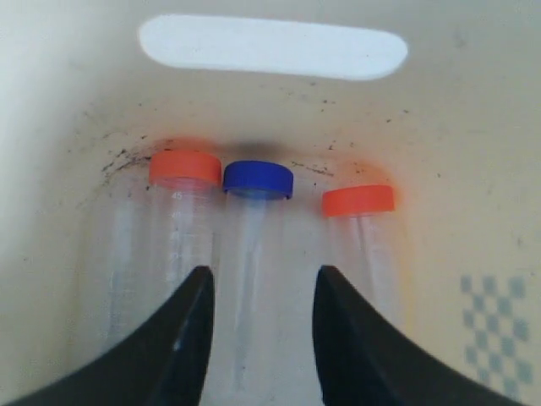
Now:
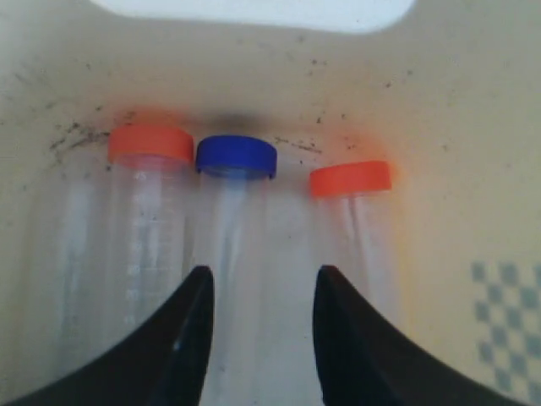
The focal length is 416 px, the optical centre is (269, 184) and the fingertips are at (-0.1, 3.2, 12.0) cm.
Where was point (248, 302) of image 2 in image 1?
[268, 309]
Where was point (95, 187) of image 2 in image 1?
[137, 204]
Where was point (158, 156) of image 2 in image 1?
[191, 179]
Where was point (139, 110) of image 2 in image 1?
[176, 138]
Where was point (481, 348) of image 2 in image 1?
[467, 351]
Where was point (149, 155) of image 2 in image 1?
[183, 177]
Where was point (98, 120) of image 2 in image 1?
[141, 147]
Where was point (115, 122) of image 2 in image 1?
[155, 148]
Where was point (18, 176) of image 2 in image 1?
[75, 195]
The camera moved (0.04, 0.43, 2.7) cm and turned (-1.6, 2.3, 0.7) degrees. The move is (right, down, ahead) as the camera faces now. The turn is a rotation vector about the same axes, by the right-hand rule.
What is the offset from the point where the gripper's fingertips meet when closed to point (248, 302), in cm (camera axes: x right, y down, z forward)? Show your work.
Match in image 1: (268, 309)
Lens distortion: small
Corrected for the turn = (268, 309) rotated by (1.6, -2.3, -0.7) degrees = (253, 297)
Disparity in x = 253 - 248 = 5 px, too small to triangulate
Estimated depth: about 18.0 cm
Right of the camera = (x - centre x) * depth / focal length = (248 - 269) * 18.0 / 416 = -0.9 cm
Down from the camera = (y - centre y) * depth / focal length = (302 - 184) * 18.0 / 416 = 5.1 cm
From the fingertips = (right, down, depth) - fingertips = (-0.9, 5.1, 18.0) - (-0.1, 3.2, 12.0) = (-0.8, 1.9, 6.0) cm
Is that point where the fingertips would close? no
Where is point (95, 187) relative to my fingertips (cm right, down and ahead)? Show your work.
Match in image 1: (137, 204)
Lens distortion: small
Corrected for the turn = (137, 204) rotated by (1.6, -2.3, -0.7) degrees = (119, 194)
Disparity in x = 119 - 95 = 24 px
Pixels from centre = 119 - 269 = -150 px
Depth = (focal length * move right - pixels from centre * move ahead) / disparity = (416 * 0.04 - (-150) * 2.7) / 24 = (16.64 - (-405)) / 24 = 421.64 / 24 = 17.6 cm
Right of the camera = (x - centre x) * depth / focal length = (95 - 269) * 17.6 / 416 = -7.4 cm
Down from the camera = (y - centre y) * depth / focal length = (187 - 184) * 17.6 / 416 = 0.1 cm
From the fingertips = (right, down, depth) - fingertips = (-7.4, 0.1, 17.6) - (-0.1, 3.2, 12.0) = (-7.3, -3.1, 5.6) cm
Is that point where the fingertips would close? no
